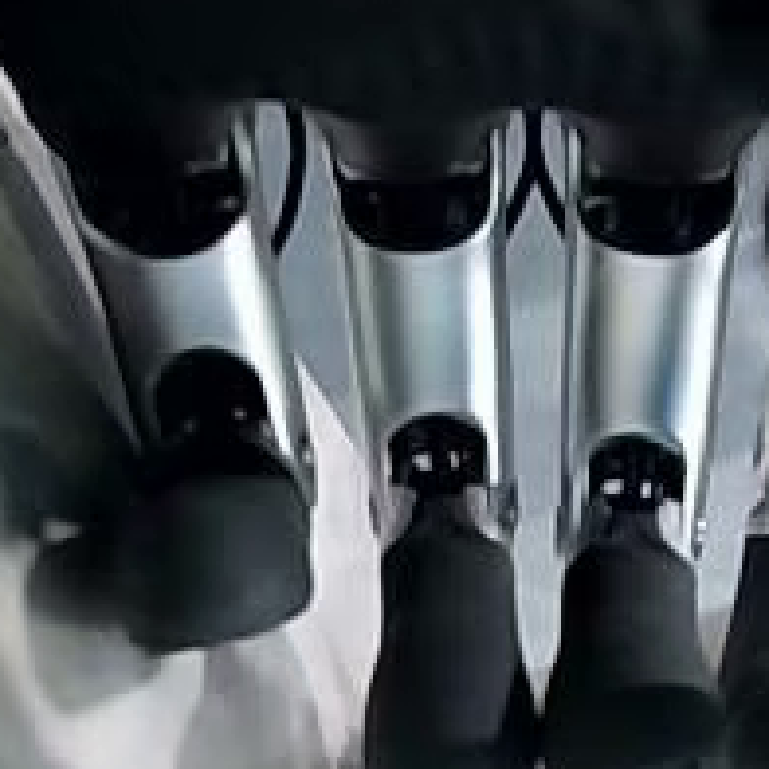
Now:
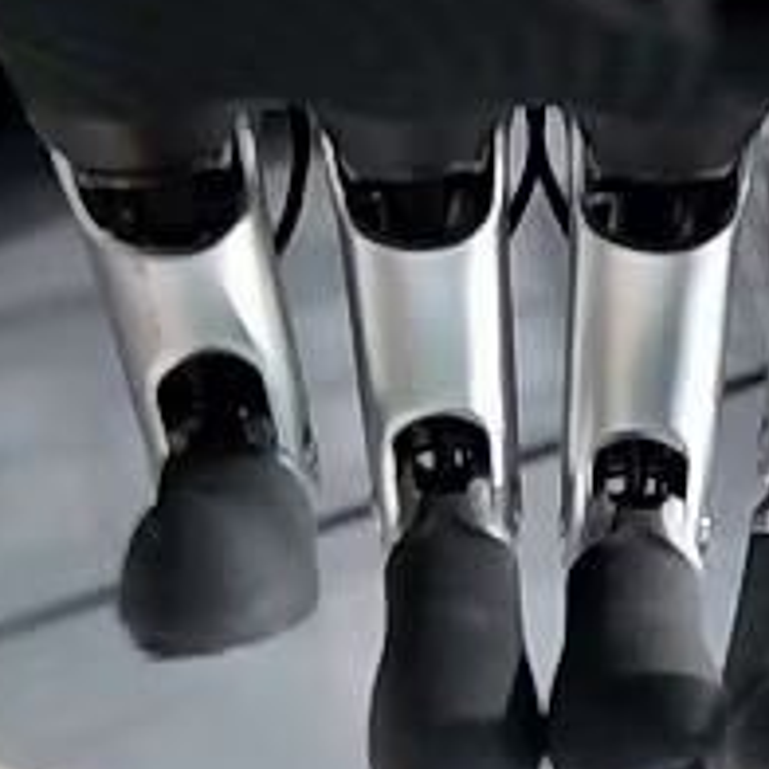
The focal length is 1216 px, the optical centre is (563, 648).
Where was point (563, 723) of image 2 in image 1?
on the gripper
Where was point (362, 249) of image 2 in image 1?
on the gripper
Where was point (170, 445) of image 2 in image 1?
on the gripper
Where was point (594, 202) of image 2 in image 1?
on the gripper
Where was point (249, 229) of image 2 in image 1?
on the gripper
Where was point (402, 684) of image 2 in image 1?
on the gripper
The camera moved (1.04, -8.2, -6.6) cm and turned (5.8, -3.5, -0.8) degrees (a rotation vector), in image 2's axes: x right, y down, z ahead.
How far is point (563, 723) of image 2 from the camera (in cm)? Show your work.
Same point in image 1: it moves with the camera, so can't triangulate
Depth ≈ 13.5 cm
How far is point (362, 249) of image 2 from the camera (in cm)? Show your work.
Same point in image 1: it moves with the camera, so can't triangulate
Depth ≈ 13.3 cm
